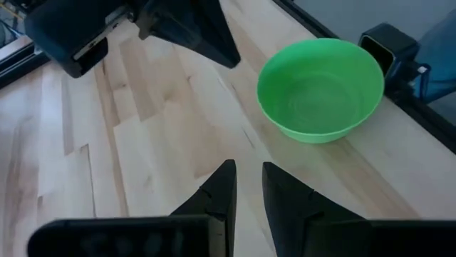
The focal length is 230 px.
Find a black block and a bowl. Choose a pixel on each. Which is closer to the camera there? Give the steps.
Black block: pixel (388, 43), depth ≈ 21.5 cm
Bowl: pixel (318, 90), depth ≈ 26.9 cm
Depths: 21.5 < 26.9
Answer: black block
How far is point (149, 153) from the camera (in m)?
0.301
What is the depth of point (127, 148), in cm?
31.6
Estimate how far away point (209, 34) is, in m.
0.175
